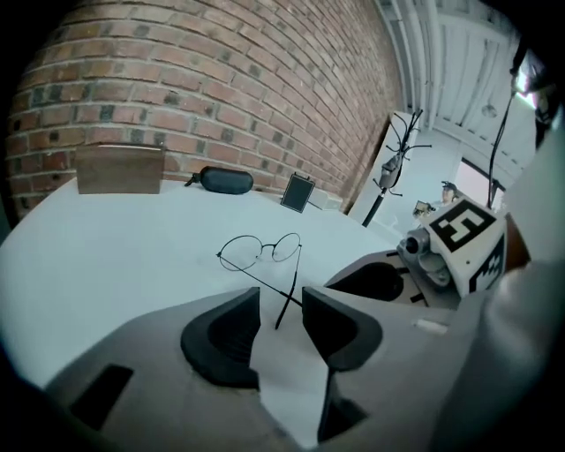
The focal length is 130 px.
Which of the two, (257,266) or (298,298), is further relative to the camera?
(257,266)

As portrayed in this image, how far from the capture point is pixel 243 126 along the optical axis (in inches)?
14.71

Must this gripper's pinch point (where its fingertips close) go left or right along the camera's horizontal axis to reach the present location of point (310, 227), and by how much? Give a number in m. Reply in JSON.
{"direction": "right", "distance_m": 0.076}

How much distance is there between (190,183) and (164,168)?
0.106m

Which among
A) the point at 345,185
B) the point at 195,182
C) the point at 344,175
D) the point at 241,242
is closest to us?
the point at 241,242

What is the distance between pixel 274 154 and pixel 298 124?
0.579 feet

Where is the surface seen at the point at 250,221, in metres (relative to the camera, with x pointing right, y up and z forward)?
(-0.073, 0.005, 0.297)

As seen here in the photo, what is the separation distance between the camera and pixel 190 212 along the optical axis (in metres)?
0.233

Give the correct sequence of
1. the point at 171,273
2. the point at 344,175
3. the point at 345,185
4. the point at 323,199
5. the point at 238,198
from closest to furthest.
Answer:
the point at 171,273, the point at 238,198, the point at 323,199, the point at 344,175, the point at 345,185

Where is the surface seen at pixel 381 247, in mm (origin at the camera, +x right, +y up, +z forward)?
(452, -111, 521)

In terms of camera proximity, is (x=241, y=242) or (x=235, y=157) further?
(x=235, y=157)

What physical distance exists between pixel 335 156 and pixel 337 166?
0.097m

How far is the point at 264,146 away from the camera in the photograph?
0.464 meters

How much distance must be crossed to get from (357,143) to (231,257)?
1.145m

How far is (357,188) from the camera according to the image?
4.374 feet

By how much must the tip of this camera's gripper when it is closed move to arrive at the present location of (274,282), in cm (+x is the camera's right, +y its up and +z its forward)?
(-1.9, -2.9, 6.8)

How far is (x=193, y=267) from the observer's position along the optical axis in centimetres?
14.2

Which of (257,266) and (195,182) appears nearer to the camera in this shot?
(257,266)

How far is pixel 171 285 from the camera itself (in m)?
0.110

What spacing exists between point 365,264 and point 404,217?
1.559 metres

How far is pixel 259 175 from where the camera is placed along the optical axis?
20.55 inches

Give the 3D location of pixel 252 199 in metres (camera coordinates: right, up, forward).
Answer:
(-0.096, 0.076, 0.422)

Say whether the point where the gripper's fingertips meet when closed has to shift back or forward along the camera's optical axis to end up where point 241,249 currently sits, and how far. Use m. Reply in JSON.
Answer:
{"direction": "forward", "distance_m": 0.097}

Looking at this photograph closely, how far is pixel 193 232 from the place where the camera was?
0.192m

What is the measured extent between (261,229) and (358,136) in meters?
1.058

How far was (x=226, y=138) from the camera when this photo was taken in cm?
36.4

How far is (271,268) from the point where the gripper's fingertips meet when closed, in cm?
9.2
